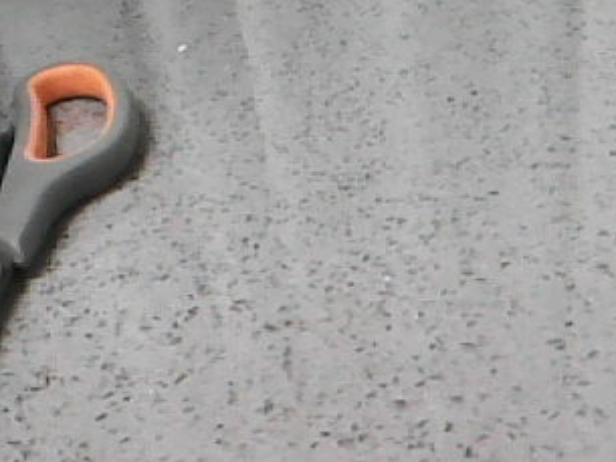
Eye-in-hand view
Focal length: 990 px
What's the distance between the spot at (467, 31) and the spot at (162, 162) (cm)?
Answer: Somewhere around 12 centimetres.
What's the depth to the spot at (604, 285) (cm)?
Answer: That's 21 centimetres.
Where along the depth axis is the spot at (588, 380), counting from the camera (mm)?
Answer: Roughly 190 millimetres from the viewpoint.
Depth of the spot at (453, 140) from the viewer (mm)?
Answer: 276 millimetres or so.
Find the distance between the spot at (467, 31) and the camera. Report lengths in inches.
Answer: 13 inches from the camera.
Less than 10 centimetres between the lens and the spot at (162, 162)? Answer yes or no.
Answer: No.
